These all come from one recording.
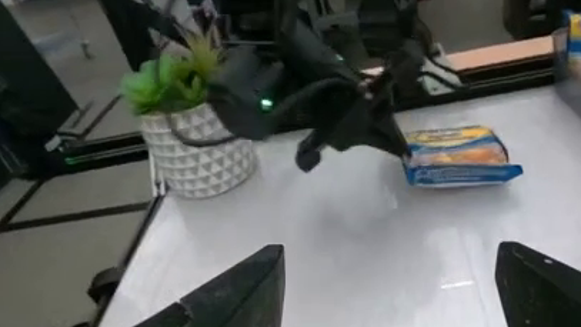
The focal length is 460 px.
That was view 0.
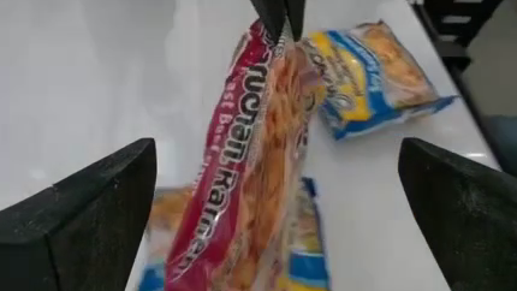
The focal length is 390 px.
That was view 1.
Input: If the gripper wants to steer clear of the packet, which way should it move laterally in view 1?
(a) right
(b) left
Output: (b)
